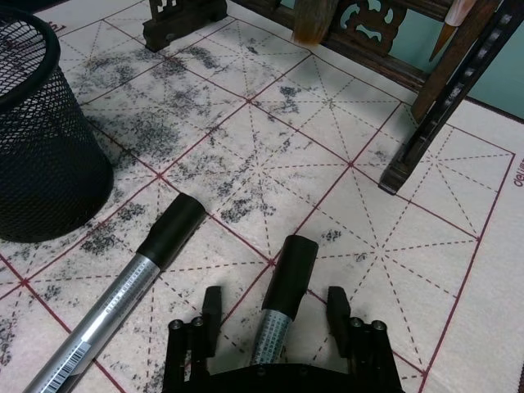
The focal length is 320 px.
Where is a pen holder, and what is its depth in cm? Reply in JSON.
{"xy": [42, 132], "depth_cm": 15.0}
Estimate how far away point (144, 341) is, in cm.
16.8
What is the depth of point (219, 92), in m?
0.277
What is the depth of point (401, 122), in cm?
27.3
